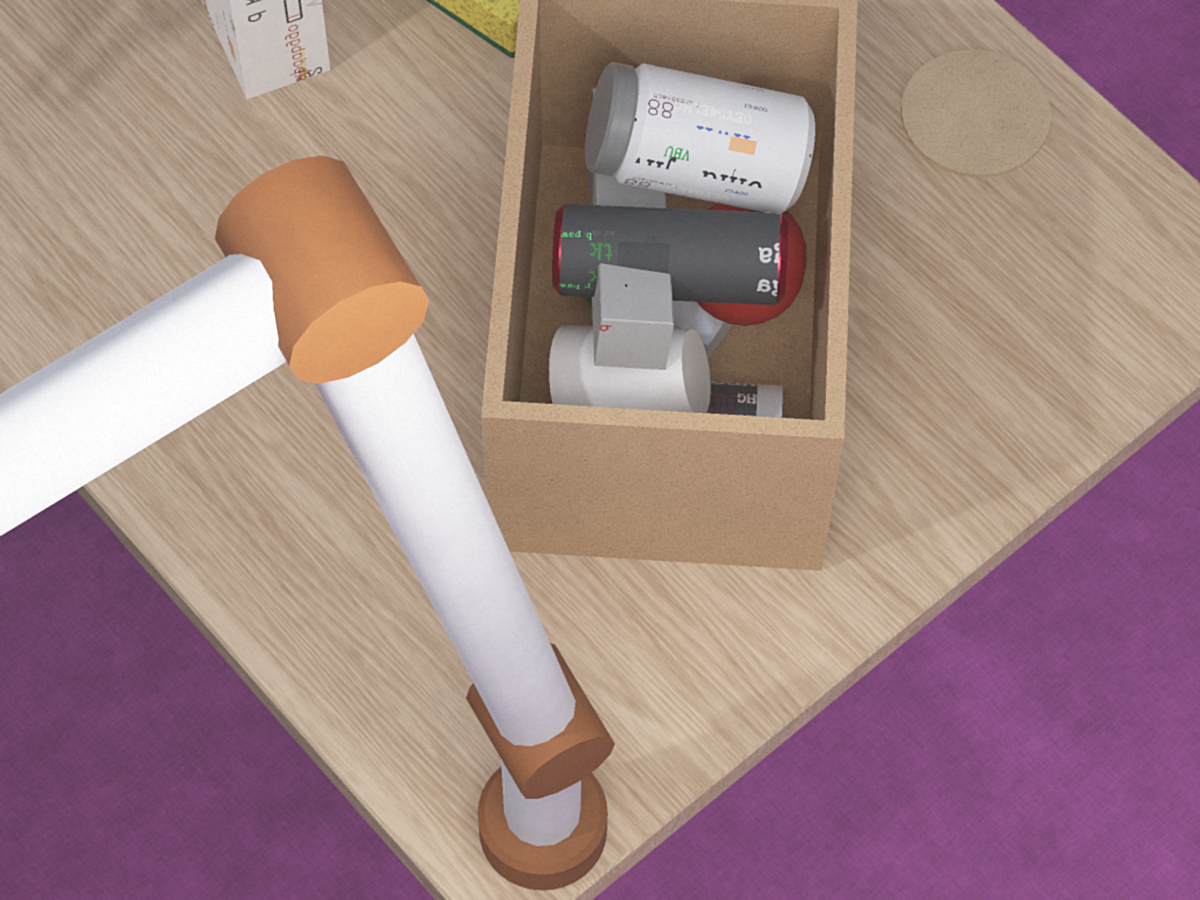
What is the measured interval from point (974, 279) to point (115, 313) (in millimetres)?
540

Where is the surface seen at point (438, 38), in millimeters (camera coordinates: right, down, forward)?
(-106, -271, 1979)

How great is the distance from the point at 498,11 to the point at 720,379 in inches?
11.38

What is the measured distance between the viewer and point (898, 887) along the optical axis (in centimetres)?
270.7

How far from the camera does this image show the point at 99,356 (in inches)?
41.97

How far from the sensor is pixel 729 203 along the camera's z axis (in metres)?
1.751

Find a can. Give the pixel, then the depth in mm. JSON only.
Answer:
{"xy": [675, 248], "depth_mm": 1711}

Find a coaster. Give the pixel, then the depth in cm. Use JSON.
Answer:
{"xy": [975, 113], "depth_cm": 195.0}

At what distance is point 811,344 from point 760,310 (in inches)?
3.93

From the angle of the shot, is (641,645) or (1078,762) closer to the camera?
(641,645)

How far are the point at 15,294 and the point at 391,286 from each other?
87.7 cm

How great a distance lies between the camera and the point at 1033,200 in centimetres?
192.5

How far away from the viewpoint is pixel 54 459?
3.486 ft

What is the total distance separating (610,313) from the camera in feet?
5.533

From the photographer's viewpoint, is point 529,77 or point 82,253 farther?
point 82,253

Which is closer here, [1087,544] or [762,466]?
[762,466]

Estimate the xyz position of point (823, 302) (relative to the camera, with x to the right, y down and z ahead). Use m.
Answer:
(0.131, -0.086, 1.758)

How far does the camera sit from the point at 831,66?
1837 mm

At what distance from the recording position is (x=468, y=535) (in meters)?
1.290
